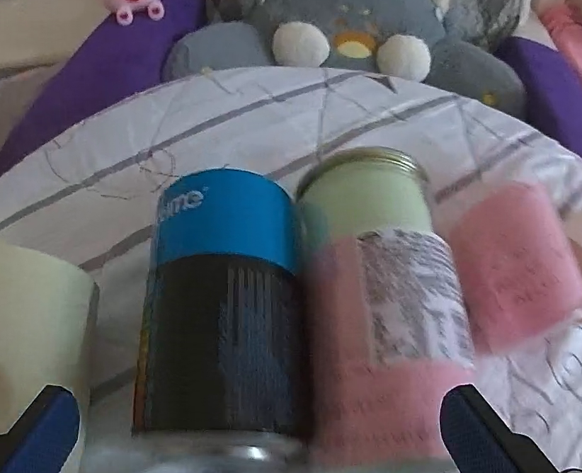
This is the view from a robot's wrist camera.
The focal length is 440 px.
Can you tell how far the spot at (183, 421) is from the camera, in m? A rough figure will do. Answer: The camera is 0.13 m from the spot at (183, 421).
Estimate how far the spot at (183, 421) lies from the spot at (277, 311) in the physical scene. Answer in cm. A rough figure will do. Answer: I'd say 5 cm.
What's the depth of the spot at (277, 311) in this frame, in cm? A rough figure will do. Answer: The spot at (277, 311) sits about 15 cm away.
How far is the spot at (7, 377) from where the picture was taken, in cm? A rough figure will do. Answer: Depth: 13 cm.
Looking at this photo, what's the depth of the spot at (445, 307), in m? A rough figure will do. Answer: Roughly 0.15 m from the viewpoint.
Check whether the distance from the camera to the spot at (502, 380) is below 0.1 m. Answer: no
